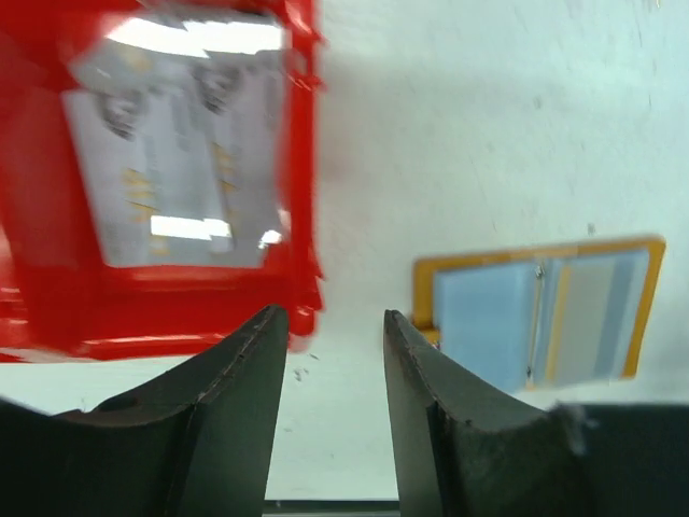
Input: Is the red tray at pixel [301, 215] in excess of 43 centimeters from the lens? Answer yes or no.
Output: No.
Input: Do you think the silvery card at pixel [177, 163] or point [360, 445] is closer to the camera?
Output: Closer: the silvery card at pixel [177, 163]
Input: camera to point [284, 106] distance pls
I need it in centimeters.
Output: I'd say 22.5 centimeters.
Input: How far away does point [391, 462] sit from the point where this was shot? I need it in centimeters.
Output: Around 33.3 centimeters.
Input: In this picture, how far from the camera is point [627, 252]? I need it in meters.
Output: Point [627, 252] sits about 0.291 meters away.
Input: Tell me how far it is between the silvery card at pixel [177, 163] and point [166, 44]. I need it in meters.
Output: Estimated: 0.052 meters.
